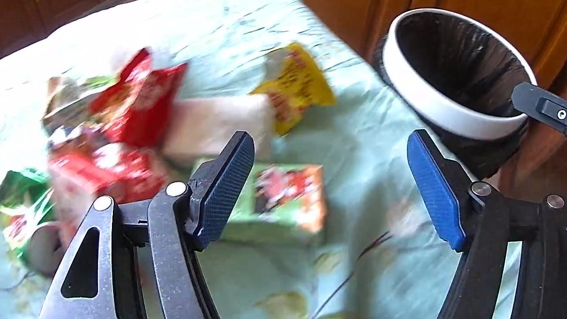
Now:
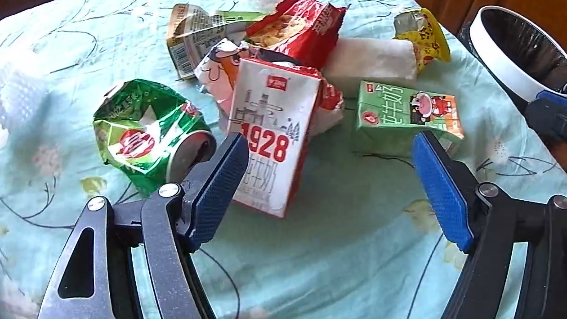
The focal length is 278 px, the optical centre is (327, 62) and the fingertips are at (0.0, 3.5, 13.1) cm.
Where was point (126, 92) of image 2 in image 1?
[9, 180]
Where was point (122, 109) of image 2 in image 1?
[9, 196]
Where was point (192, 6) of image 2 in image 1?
[62, 79]
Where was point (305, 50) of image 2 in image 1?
[129, 131]
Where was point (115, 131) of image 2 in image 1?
[4, 217]
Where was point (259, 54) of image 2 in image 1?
[91, 140]
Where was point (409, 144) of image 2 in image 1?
[256, 233]
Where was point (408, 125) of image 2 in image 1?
[246, 216]
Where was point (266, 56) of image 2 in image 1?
[100, 138]
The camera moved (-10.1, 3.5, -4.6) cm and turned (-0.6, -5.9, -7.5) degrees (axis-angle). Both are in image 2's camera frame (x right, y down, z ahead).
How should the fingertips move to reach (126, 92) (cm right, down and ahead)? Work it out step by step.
Match in image 1: (9, 180)
Lens distortion: too large to triangulate
Depth by eye: about 15.2 cm
Right of the camera: about -13.7 cm
Down from the camera: about 2.0 cm
From the fingertips = (right, down, depth) - fingertips = (-13.7, 2.0, 15.2) - (0.0, 3.5, 13.1) = (-13.7, -1.5, 2.1) cm
Is that point where the fingertips would close? no
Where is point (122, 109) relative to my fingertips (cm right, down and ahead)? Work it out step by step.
Match in image 1: (9, 196)
Lens distortion: too large to triangulate
Depth by eye: about 14.8 cm
Right of the camera: about -13.8 cm
Down from the camera: about 3.1 cm
From the fingertips = (right, down, depth) - fingertips = (-13.8, 3.1, 14.8) - (0.0, 3.5, 13.1) = (-13.8, -0.4, 1.7) cm
Is that point where the fingertips would close? no
